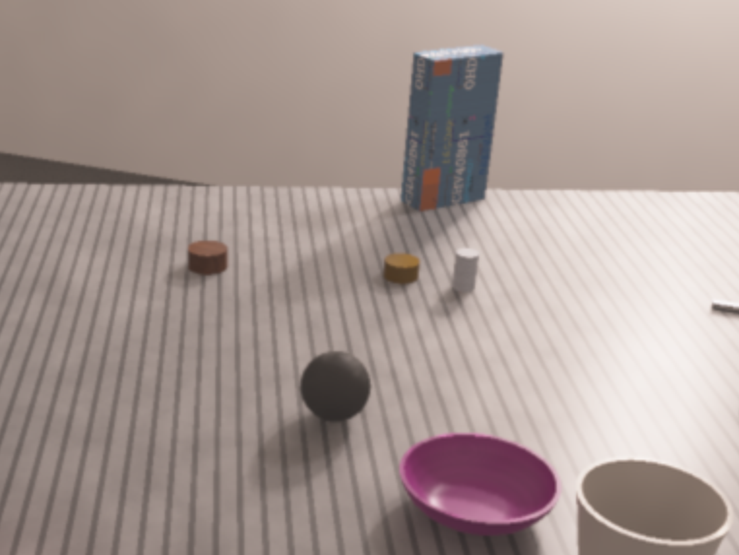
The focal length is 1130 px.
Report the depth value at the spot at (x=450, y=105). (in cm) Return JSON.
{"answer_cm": 131.9}
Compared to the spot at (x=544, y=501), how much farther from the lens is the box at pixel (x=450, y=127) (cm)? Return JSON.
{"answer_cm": 53.0}
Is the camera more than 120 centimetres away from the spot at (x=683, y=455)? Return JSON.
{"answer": false}
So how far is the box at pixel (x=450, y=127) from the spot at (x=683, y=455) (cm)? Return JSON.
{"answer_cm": 55.1}
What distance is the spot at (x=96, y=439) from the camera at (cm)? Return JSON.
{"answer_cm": 85.4}
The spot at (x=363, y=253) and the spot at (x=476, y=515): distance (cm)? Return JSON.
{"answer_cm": 47.9}
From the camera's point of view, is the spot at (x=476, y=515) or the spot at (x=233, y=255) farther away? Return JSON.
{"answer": "spot at (x=233, y=255)"}
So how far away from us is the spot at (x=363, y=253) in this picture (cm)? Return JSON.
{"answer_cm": 122.9}
